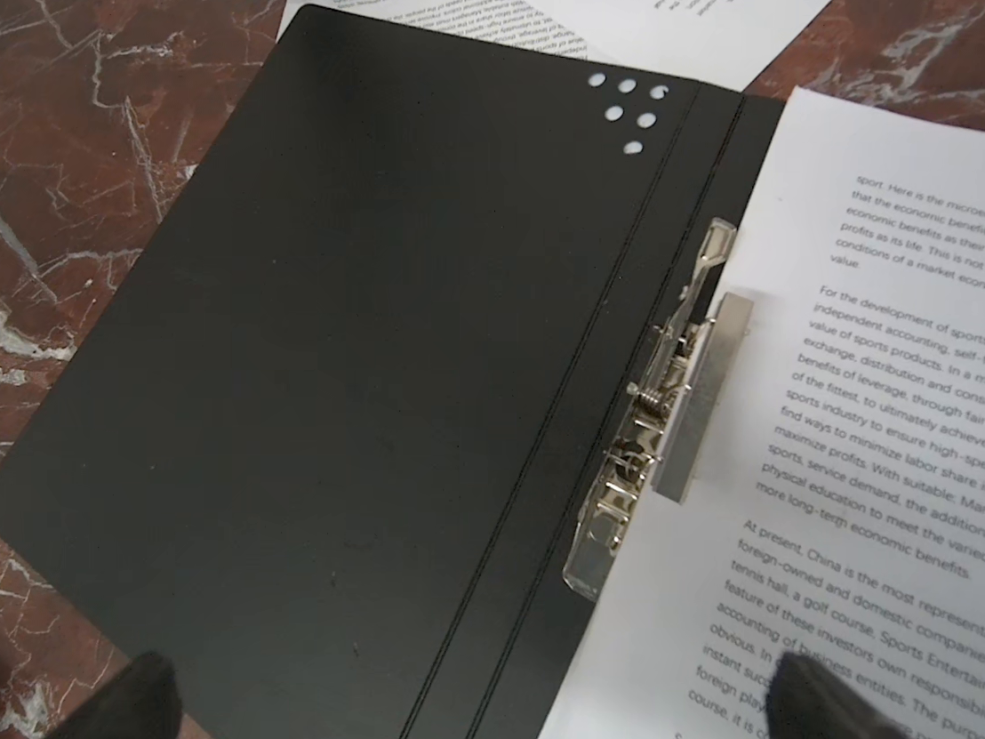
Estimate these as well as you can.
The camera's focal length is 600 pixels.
Between the metal clip and the image centre, which has the smaller pixel x-coordinate, the centre or the object?
Answer:
The centre.
Counting sideways only, which of the metal clip or the folder sits farther from the left side of the frame?
Answer:
The metal clip.
